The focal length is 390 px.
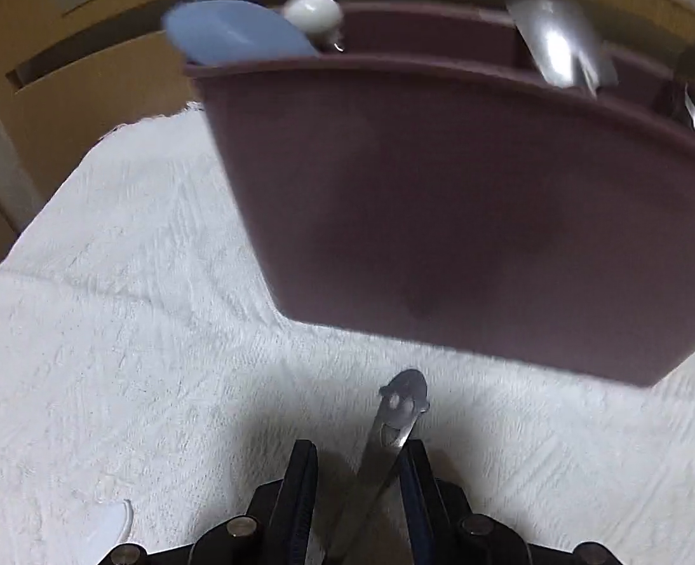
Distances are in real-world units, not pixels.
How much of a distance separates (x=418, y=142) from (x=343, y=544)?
11.1cm

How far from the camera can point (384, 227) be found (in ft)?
0.341

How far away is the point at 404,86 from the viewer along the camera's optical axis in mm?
72

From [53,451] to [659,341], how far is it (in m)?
0.237

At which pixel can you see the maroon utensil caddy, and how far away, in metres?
(486,224), 0.092 metres

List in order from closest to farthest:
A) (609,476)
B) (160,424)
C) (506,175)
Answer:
(506,175), (609,476), (160,424)

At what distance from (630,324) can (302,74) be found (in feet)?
0.380

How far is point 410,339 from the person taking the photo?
0.141m

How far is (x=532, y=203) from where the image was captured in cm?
8.3

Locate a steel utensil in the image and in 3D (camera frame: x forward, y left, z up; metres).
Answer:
(556, 46), at (0.103, -0.069, 0.085)

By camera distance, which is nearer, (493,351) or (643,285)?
(643,285)

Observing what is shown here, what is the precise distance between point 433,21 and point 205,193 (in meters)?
0.154

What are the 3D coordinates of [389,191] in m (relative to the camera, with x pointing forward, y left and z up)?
(0.094, -0.010, 0.022)

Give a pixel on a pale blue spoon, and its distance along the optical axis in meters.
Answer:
(238,36), 0.086 meters

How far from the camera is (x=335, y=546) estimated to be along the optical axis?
0.320 ft

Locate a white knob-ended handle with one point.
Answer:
[313, 12]

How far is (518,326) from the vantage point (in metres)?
0.118

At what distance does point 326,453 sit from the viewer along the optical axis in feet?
0.387

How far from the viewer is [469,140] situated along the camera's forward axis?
7.7 cm

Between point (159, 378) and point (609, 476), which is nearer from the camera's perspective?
point (609, 476)

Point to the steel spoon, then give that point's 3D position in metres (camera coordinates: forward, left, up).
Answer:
(391,427), at (0.122, -0.015, -0.048)

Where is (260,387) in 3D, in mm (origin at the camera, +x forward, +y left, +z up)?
(135, 32, -37)
